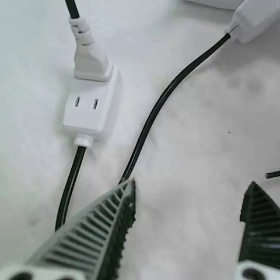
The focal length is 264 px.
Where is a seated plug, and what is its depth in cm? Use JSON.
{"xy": [88, 57], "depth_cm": 13.7}
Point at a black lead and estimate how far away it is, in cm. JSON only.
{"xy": [151, 116], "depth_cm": 16.3}
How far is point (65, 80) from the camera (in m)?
0.18
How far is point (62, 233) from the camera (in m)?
0.09
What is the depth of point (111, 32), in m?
0.18
